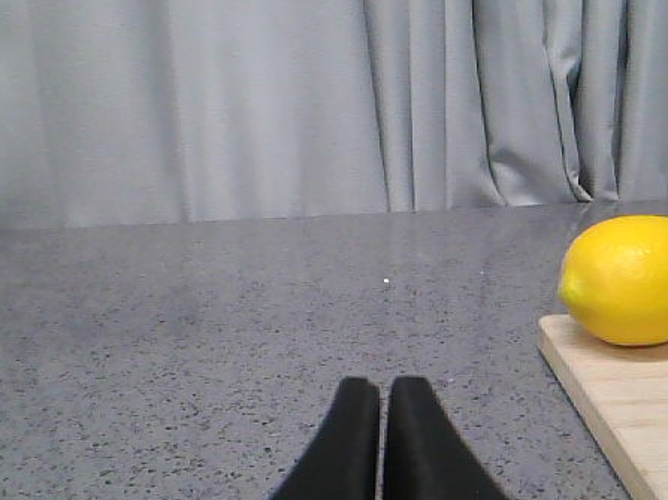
Q: Depth reading at the lemon at (x=644, y=279) in cm? Use a full sentence.
A: The distance between the lens and the lemon at (x=644, y=279) is 33.2 centimeters.
Q: distance from camera to pixel (x=79, y=433) in cm? Use a full sentence.
A: Pixel (x=79, y=433) sits 35.9 centimeters from the camera.
Q: Tell me how far into the scene pixel (x=298, y=51) sits, measured from the camera. [cm] Use a full sentence.
A: The distance from the camera to pixel (x=298, y=51) is 68.4 centimeters.
Q: Find the distance between pixel (x=511, y=17) and the camera. [cm] Use a full sentence.
A: Pixel (x=511, y=17) has a depth from the camera of 65.8 centimeters.
Q: distance from camera to pixel (x=106, y=124) in cm? Use a full sentence.
A: The estimated depth of pixel (x=106, y=124) from the camera is 69.9 centimeters.
Q: Where along the depth axis is pixel (x=595, y=57), counting from the camera in cm? Use a full sentence.
A: The camera is separated from pixel (x=595, y=57) by 67.1 centimeters.
Q: I wonder if pixel (x=266, y=141) is further away from the camera than pixel (x=477, y=476). (yes/no)
A: Yes.
